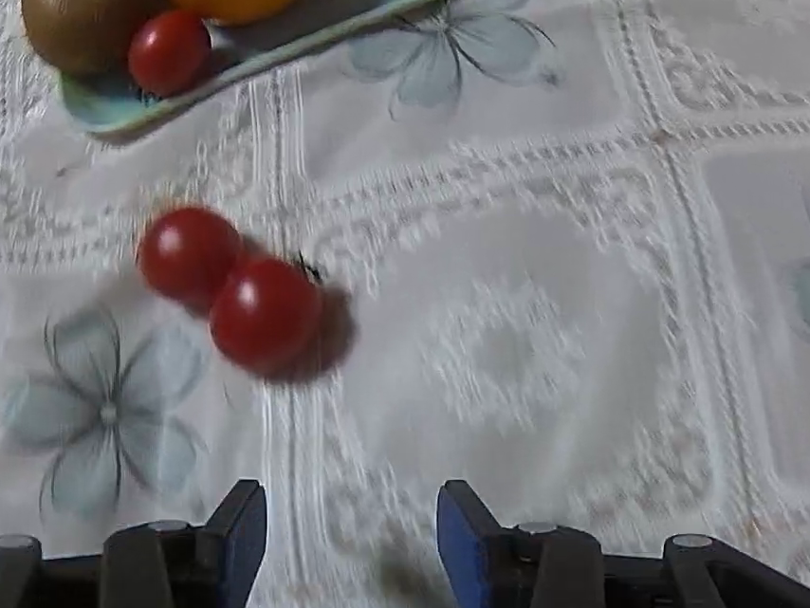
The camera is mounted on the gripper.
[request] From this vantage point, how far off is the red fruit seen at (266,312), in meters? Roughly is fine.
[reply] 0.21
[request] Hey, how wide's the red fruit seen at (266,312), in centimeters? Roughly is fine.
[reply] 3
